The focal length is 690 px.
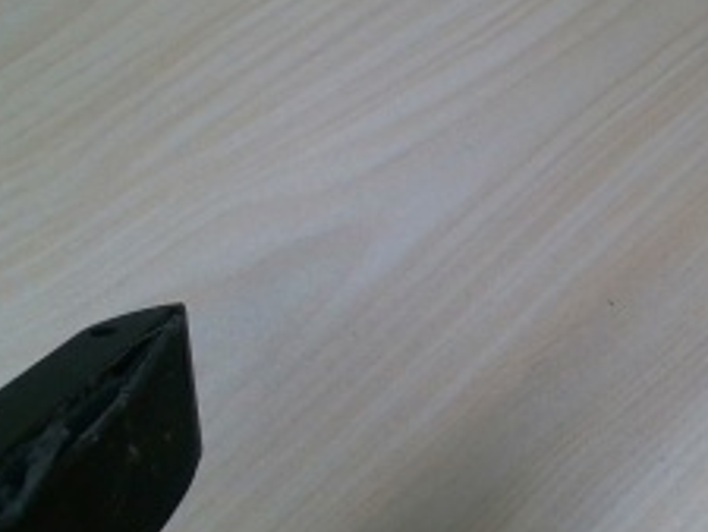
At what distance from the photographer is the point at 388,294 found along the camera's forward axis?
0.186 meters

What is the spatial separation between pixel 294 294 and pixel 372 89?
2.76 inches

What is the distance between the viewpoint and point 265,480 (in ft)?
0.555

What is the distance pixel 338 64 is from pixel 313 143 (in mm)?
30

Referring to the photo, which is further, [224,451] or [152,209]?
[152,209]

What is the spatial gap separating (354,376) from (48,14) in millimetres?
148

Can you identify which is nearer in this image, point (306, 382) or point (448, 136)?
point (306, 382)

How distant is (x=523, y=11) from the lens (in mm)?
224

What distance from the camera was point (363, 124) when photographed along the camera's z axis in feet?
0.684

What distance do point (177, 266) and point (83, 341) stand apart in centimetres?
11.0

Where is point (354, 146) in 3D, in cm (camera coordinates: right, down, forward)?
(0.1, -3.5, 20.6)

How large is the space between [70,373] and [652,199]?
6.64 inches

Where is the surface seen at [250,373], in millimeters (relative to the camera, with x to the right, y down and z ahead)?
(-26, 27, 180)

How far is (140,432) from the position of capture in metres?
0.082

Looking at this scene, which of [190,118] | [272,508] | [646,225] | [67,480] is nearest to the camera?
[67,480]

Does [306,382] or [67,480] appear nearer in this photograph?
[67,480]

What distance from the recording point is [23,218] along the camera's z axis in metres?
0.201

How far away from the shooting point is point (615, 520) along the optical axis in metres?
0.159

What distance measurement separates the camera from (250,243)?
0.195 meters

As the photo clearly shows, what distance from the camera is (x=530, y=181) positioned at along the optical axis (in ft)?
0.650

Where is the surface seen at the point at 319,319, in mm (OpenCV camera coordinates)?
(-8, 14, 185)

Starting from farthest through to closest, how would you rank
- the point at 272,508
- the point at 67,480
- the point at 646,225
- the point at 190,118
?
the point at 190,118, the point at 646,225, the point at 272,508, the point at 67,480
